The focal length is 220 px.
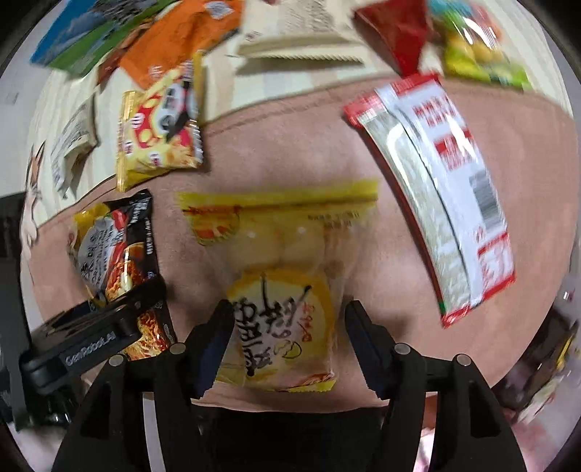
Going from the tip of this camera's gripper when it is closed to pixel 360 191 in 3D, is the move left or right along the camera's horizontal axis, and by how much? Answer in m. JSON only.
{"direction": "right", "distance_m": 0.035}

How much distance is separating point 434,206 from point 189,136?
14.5 cm

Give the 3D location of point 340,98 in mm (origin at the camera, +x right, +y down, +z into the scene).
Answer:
(27, -78, 98)

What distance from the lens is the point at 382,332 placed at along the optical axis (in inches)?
3.28

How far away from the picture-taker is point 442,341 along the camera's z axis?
12.2 centimetres

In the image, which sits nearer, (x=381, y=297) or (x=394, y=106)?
(x=394, y=106)

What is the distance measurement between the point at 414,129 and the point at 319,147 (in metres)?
0.05

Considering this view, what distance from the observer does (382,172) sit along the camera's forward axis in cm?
10.8

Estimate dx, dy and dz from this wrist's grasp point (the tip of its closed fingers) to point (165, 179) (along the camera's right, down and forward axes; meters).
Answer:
(-0.086, -0.081, 0.001)

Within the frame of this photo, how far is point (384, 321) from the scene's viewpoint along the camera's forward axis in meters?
0.13

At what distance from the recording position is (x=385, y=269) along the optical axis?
121 millimetres

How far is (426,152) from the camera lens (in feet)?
0.31

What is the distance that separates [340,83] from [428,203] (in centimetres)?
8.0

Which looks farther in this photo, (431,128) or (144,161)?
(144,161)

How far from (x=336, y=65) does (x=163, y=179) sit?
13.0 centimetres

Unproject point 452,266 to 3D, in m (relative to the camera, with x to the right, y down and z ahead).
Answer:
(0.095, 0.012, 0.106)

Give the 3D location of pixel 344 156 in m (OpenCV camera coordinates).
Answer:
(0.028, -0.046, 0.107)

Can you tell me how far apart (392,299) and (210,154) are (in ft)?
0.45

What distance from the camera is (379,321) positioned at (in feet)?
0.42

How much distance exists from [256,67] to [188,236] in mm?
115

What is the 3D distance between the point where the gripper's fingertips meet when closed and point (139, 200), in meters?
0.13

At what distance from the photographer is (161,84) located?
4.20 inches

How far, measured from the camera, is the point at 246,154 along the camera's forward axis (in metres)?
0.12
